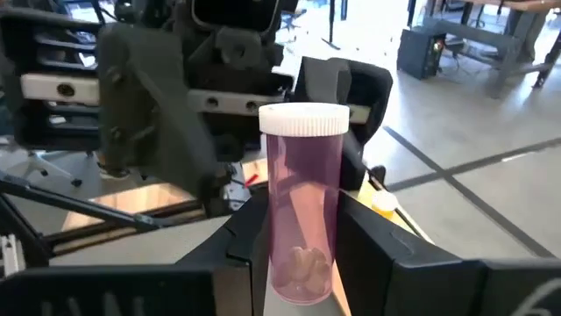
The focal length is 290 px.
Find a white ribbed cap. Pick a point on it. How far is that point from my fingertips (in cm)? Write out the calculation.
Where the fingertips would meet: at (306, 205), depth ≈ 10.9 cm
White ribbed cap: at (293, 119), depth ≈ 7.4 cm
Ahead = object depth - fingertip depth = 7.4 - 10.9 = -3.5 cm
Right of the fingertips ≈ -0.7 cm
Down from the fingertips ≈ -2.8 cm
Straight-line distance = √(ahead² + right² + down²) = √((-3.5)² + (-0.7)² + (-2.8)²) = 4.5 cm
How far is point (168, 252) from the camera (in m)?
0.589
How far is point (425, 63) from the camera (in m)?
3.257
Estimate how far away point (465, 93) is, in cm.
297.1
